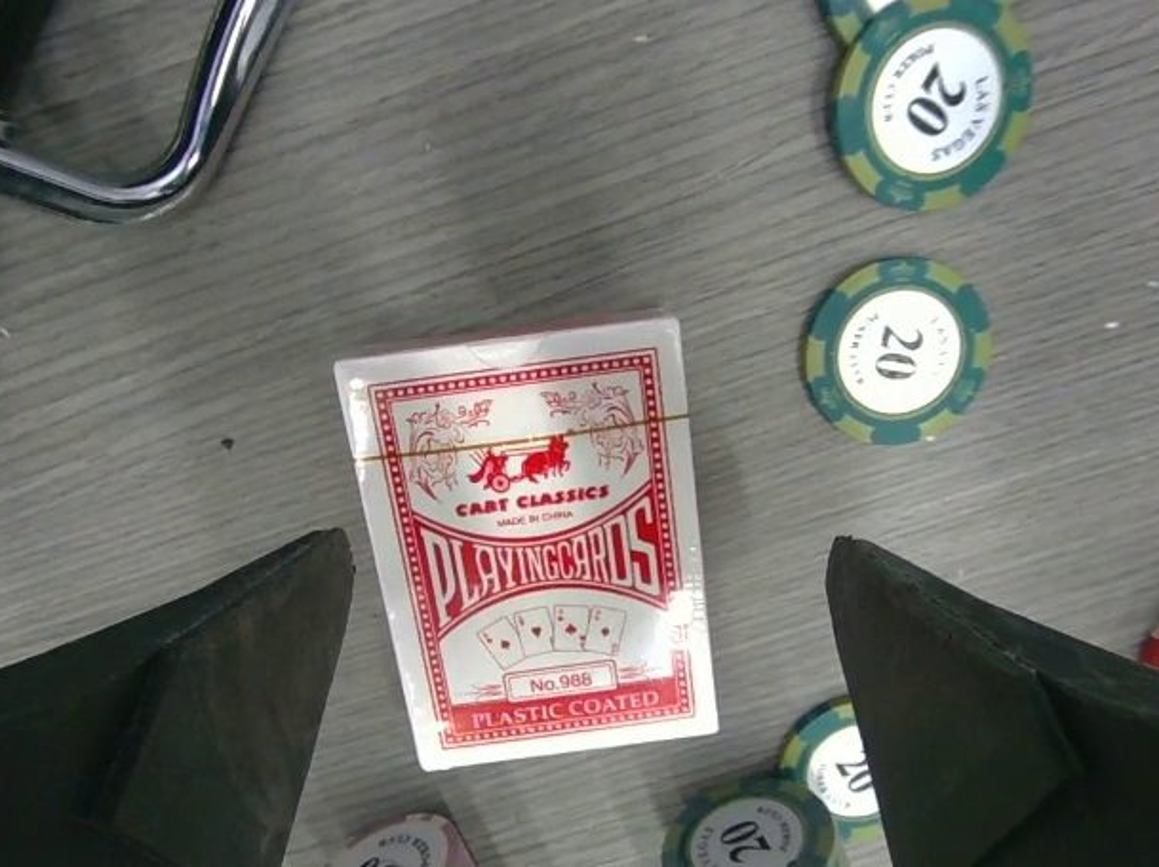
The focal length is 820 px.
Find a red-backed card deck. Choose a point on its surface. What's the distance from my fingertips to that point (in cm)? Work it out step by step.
Where the fingertips would meet: at (583, 560), depth ≈ 14.9 cm
Red-backed card deck: at (520, 432), depth ≈ 15.8 cm
Forward = object depth - fingertip depth = 15.8 - 14.9 = 0.9 cm
Right of the fingertips ≈ -1.2 cm
Down from the fingertips ≈ -2.3 cm
Distance = sqrt(forward^2 + right^2 + down^2) = sqrt(0.9^2 + (-1.2)^2 + (-2.3)^2) = 2.7 cm
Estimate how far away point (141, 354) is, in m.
0.169
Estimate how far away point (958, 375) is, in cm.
17.5
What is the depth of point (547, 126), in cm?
16.1
